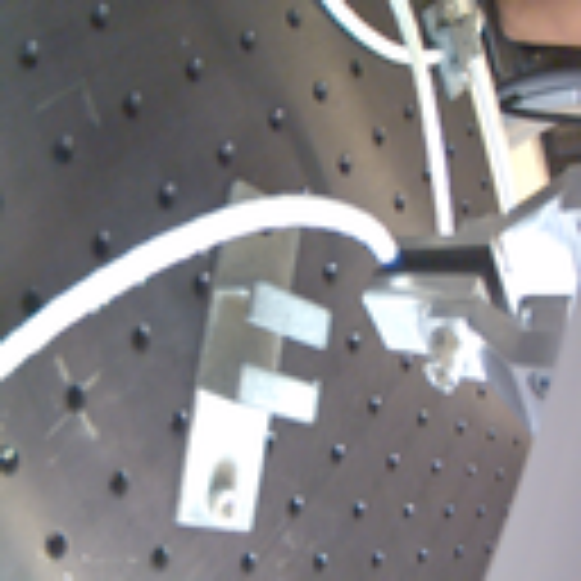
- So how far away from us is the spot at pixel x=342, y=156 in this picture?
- ~7.6 inches
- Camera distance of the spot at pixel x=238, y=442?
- ~6.2 inches
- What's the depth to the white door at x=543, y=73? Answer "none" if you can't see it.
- none
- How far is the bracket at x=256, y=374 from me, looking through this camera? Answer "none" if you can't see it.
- ~5.3 inches
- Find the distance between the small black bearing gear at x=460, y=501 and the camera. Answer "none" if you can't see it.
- none
